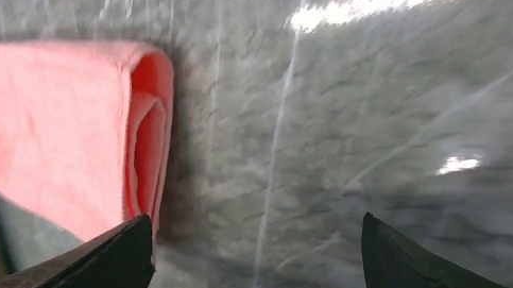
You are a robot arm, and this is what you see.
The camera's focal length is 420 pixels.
How far forward must the end effector still travel before its fingertips come level with the salmon-pink towel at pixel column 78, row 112? [cm]
around 9.6 cm
Before grasping the salmon-pink towel, should you move the gripper right? Yes or no?
no
